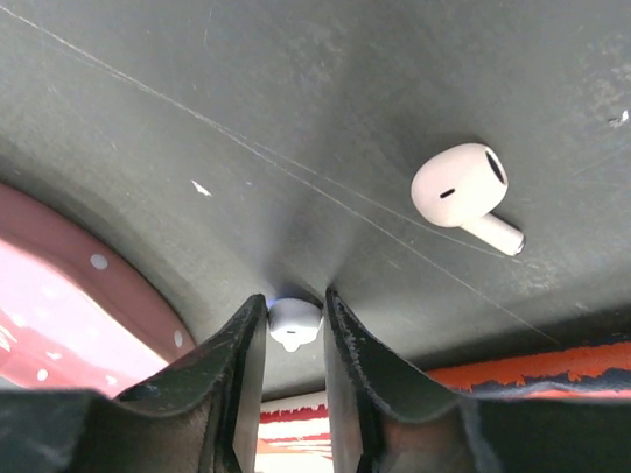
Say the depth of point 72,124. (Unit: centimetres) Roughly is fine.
It's roughly 13 cm from the lens.
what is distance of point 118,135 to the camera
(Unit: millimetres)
128 mm, roughly.
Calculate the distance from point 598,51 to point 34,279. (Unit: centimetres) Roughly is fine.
Looks like 21 cm.
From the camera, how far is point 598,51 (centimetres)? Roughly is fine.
Approximately 7 cm.
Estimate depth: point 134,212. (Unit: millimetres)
I'd say 152 mm.
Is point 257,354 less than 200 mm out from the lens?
Yep.
